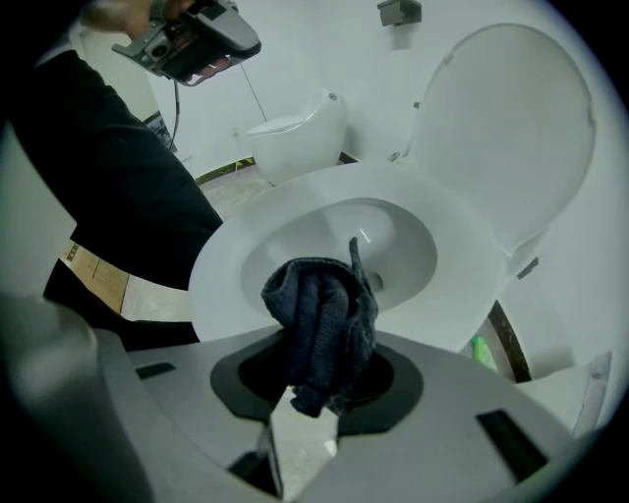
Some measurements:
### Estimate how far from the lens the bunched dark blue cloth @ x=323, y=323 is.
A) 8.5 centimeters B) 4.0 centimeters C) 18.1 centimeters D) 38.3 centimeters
A

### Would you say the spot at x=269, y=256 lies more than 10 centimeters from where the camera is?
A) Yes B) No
A

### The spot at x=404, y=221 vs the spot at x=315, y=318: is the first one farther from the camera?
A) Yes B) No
A

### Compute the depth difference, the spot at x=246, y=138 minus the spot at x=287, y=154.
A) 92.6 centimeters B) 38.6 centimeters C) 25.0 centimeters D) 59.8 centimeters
B

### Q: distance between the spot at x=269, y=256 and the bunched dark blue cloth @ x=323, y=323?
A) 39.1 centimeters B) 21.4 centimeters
B

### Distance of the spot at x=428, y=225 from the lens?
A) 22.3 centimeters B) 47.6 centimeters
A

